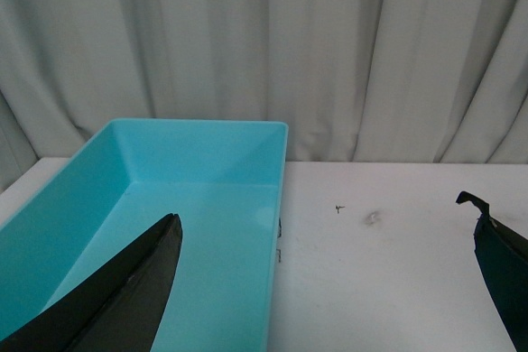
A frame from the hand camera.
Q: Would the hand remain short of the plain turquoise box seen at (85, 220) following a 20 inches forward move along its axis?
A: No
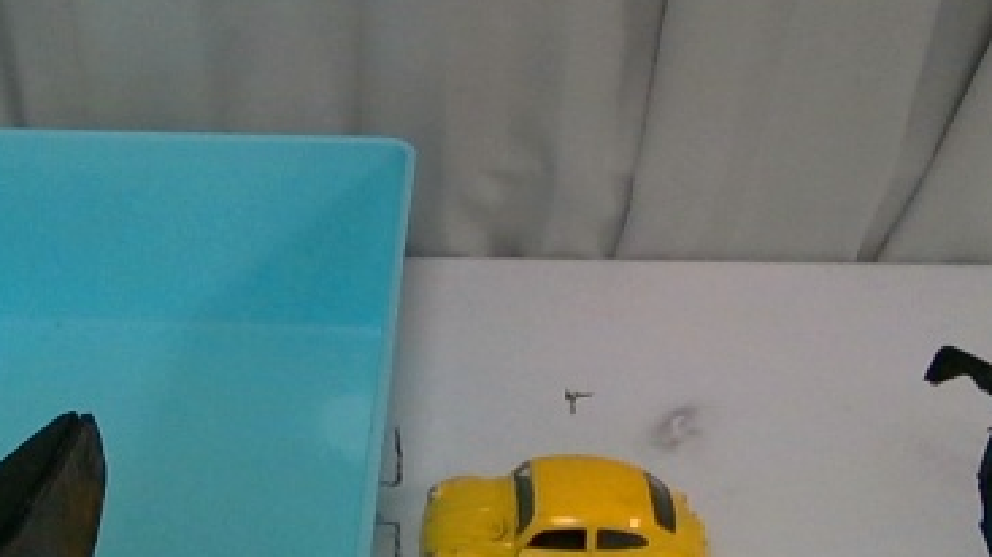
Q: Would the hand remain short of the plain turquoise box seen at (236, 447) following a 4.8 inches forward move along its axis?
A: Yes
